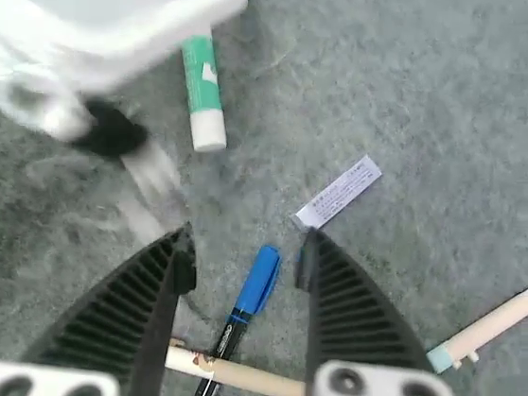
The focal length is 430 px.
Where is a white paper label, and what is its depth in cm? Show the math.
Position in the image: (337, 192)
Opposite edges: (299, 227), (375, 164)
Size in pixels = √((375 − 299)² + (227 − 164)²) = 99 px
True size ≈ 6.5 cm
Depth = focal length × true size / size in pixels = 430 × 6.5 / 99 = 28.2 cm
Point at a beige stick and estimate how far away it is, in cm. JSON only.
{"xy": [236, 377], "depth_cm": 22.0}
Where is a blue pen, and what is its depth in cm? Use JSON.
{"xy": [253, 289], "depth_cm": 24.2}
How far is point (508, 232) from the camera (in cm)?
27.5
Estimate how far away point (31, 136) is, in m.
0.25
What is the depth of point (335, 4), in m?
0.30
